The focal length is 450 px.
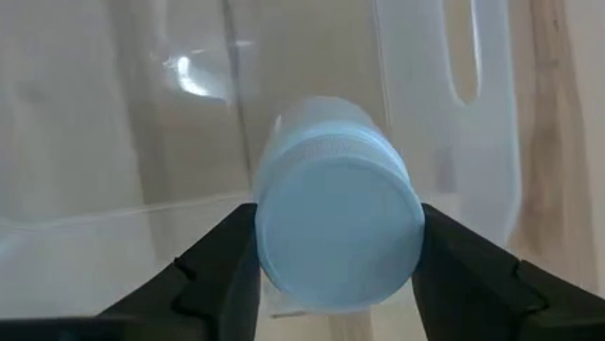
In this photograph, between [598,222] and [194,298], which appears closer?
[194,298]

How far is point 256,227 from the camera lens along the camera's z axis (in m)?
0.093

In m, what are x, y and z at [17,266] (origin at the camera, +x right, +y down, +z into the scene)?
(-0.117, 0.039, 0.187)

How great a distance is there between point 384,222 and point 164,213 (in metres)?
0.117

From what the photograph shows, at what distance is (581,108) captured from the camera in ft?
0.612

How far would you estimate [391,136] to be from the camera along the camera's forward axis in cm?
18.2

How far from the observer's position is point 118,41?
167 mm

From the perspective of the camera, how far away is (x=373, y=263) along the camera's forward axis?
0.313 ft

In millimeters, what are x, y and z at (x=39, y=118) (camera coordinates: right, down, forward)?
(-101, -20, 173)

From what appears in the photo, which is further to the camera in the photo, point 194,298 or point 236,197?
point 236,197

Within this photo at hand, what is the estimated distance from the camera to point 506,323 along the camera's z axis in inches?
2.83

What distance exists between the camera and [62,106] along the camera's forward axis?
172 mm

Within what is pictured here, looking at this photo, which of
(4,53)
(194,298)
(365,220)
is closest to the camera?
(194,298)

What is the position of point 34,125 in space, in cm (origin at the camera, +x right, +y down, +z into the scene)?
(-10.3, -1.8, 17.3)

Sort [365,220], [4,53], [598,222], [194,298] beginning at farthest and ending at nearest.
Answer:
[598,222] > [4,53] > [365,220] > [194,298]

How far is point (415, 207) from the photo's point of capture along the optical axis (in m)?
0.093

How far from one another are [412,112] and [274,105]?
0.180ft

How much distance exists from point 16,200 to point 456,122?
0.586ft

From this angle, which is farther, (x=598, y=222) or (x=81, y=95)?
(x=598, y=222)

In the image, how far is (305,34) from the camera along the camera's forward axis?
0.170 meters

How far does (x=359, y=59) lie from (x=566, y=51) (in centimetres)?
8.5

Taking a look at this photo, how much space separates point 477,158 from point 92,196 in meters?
0.157

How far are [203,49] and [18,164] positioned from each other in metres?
0.086
